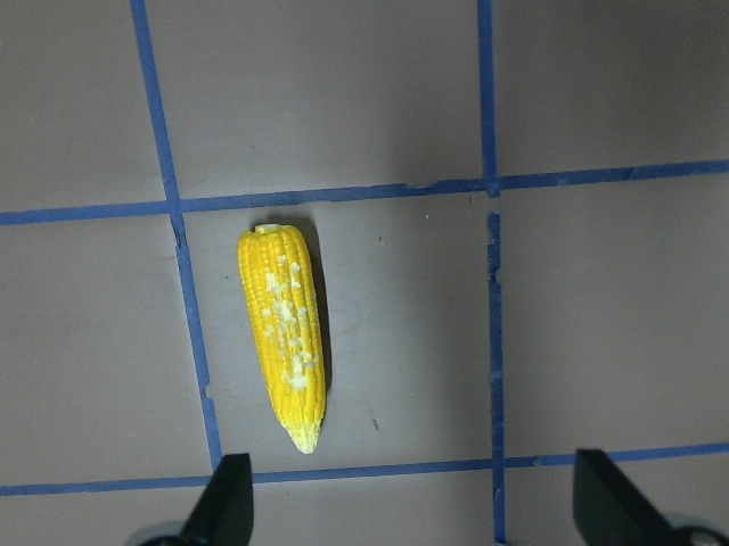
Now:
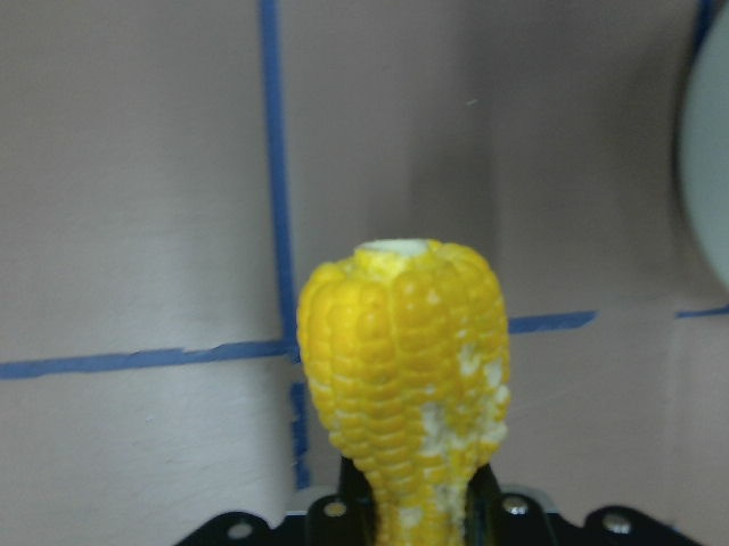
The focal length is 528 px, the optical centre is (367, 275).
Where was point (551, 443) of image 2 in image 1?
[695, 269]
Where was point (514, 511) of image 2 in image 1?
on the gripper
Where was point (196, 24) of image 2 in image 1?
out of view
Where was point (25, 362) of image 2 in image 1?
[288, 192]
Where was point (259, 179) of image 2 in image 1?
[477, 41]
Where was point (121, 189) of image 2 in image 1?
[369, 50]
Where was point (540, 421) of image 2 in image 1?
[687, 250]
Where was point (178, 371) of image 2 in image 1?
[402, 201]
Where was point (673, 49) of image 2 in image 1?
out of view
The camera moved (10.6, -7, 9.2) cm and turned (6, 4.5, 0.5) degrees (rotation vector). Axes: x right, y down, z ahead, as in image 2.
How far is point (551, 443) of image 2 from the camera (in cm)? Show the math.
Match in image 1: (695, 269)
Lens distortion: small
Without the rotation = (695, 269) rotated by (-6, -4.5, -0.5) degrees = (641, 321)
Parallax in y = 321 − 443 = -122 px
Pixels from centre = 321 − 275 = 46 px
Depth = (focal length × move down − pixels from centre × move ahead) ÷ parallax = (528 × (-7) − 46 × 9.2) ÷ (-122) = (-3696 − 423.2) ÷ (-122) = -4119.2 ÷ (-122) = 33.8 cm
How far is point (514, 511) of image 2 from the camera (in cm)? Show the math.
Match in image 1: it moves with the camera, so can't triangulate
Depth by eye ≈ 11.7 cm
